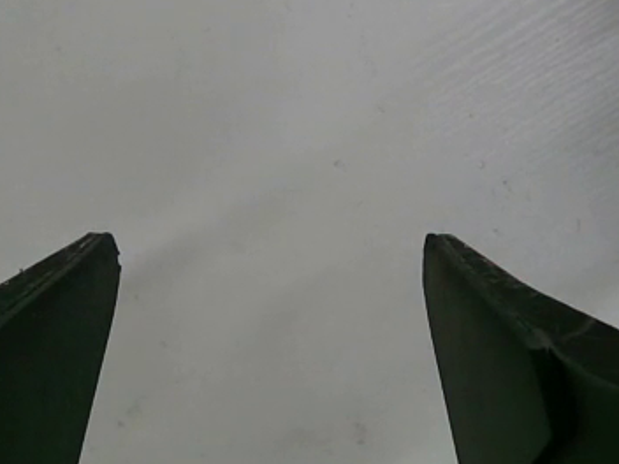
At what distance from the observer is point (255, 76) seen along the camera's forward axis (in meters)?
0.24

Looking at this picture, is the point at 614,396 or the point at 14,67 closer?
the point at 614,396

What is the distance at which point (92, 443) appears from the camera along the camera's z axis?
11.27 inches

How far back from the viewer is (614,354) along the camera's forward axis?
0.08 meters

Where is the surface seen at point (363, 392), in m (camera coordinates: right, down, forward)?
(0.020, 0.061, 0.271)

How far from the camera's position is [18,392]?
3.89 inches

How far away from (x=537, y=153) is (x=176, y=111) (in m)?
0.13

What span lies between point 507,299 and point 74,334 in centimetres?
7.4

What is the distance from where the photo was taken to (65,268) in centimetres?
12.0

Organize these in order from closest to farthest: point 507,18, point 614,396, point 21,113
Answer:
point 614,396 → point 507,18 → point 21,113

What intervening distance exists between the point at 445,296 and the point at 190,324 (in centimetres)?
16.1

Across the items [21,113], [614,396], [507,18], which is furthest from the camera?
[21,113]

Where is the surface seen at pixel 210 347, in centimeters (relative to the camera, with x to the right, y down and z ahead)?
(-3.9, 4.4, 27.1)

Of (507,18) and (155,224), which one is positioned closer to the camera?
(507,18)

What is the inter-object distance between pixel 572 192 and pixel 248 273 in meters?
0.12

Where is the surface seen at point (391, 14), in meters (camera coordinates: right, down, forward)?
(0.028, -0.075, 0.234)

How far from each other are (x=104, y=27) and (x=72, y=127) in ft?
0.13

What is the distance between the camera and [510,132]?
241 millimetres

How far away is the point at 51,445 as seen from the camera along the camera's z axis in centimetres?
11.3

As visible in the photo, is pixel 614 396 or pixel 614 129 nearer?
pixel 614 396

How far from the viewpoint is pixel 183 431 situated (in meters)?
0.28

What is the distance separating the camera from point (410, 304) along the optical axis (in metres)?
0.26

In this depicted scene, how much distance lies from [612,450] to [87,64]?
0.745 ft
